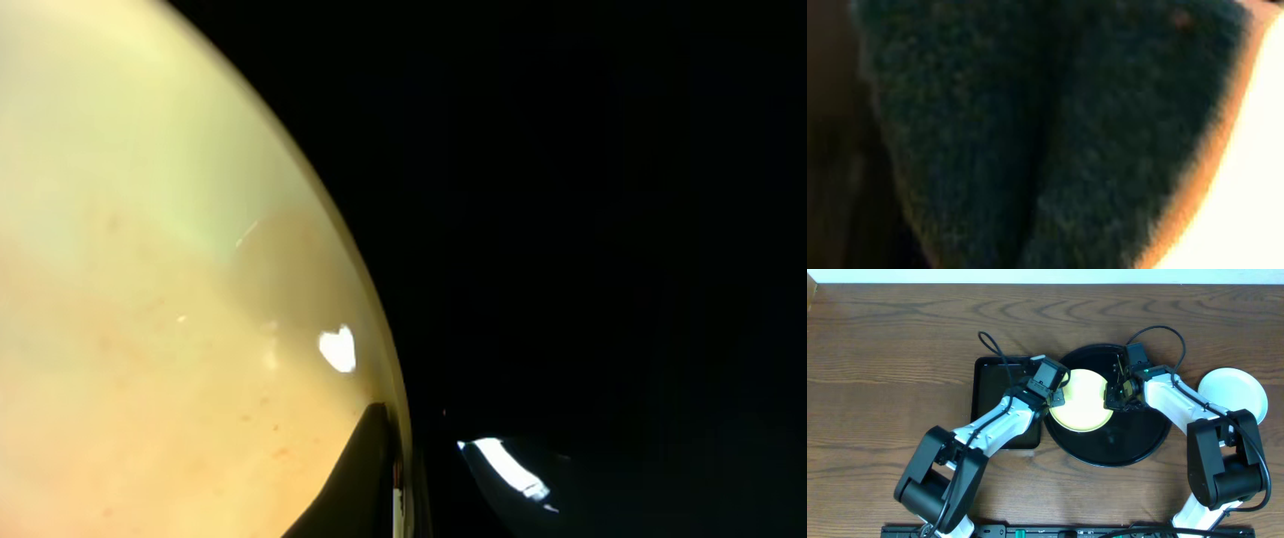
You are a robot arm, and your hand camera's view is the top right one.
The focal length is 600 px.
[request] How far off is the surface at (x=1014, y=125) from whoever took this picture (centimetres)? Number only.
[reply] 8.2
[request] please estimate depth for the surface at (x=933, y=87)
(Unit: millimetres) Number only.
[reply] 81
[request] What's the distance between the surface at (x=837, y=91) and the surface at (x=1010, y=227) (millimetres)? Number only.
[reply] 62
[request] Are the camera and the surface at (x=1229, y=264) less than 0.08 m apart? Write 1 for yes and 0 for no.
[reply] 0
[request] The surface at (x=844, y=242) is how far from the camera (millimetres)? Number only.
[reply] 124
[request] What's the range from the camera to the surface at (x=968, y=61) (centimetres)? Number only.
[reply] 8.1
